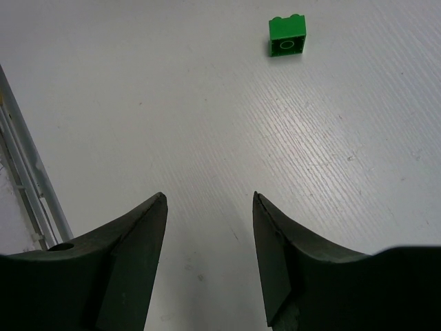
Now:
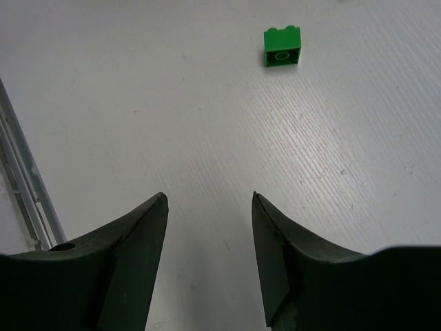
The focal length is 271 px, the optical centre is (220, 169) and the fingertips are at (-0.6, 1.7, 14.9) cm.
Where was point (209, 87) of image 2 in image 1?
[215, 78]
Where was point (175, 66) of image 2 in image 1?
[180, 58]
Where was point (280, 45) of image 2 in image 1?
[285, 33]
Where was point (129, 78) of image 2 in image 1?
[133, 70]
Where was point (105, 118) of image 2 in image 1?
[109, 110]
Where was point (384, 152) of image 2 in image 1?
[391, 138]
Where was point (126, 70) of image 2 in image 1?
[130, 63]
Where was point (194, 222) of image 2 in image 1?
[201, 212]
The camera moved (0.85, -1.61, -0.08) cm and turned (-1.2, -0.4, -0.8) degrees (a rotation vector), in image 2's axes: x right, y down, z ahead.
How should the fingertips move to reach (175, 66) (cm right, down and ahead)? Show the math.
Match in image 1: (180, 58)
Lens distortion: small
Corrected for the turn = (180, 58) rotated by (1.2, 0.4, 0.8) degrees = (183, 51)
Parallax in y = 51 - 66 = -15 px
Pixels from centre = 51 - 169 = -118 px
Depth = (focal length × move down - pixels from centre × move ahead) / parallax = (271 × (-1.61) - (-118) × (-0.08)) / (-15) = (-436.31 - 9.44) / (-15) = -445.75 / (-15) = 29.7 cm
Right of the camera = (x - centre x) × depth / focal length = (175 - 220) × 29.7 / 271 = -4.9 cm
Down from the camera = (y - centre y) × depth / focal length = (66 - 169) × 29.7 / 271 = -11.3 cm
Offset = (right, down, depth) - fingertips = (-4.9, -11.3, 29.7) - (-0.6, 1.7, 14.9) = (-4.3, -13.0, 14.8) cm
Would closing now pinch that exact spot? no
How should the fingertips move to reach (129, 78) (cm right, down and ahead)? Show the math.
Match in image 1: (133, 70)
Lens distortion: small
Corrected for the turn = (133, 70) rotated by (1.2, 0.4, 0.8) degrees = (136, 63)
Parallax in y = 63 - 78 = -15 px
Pixels from centre = 63 - 169 = -106 px
Depth = (focal length × move down - pixels from centre × move ahead) / parallax = (271 × (-1.61) - (-106) × (-0.08)) / (-15) = (-436.31 - 8.48) / (-15) = -444.79 / (-15) = 29.7 cm
Right of the camera ≈ -10.1 cm
Down from the camera ≈ -10.1 cm
Offset = (right, down, depth) - fingertips = (-10.1, -10.1, 29.7) - (-0.6, 1.7, 14.9) = (-9.5, -11.8, 14.8) cm
Would closing now pinch that exact spot? no
